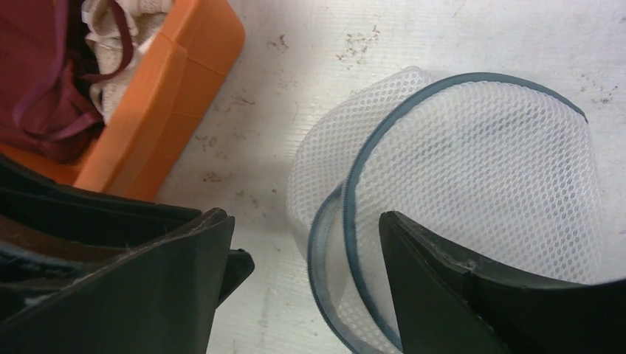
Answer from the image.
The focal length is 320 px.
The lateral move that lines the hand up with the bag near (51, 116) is 227 millimeters left.
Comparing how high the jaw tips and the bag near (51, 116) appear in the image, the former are lower.
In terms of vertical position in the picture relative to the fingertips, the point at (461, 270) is further down.
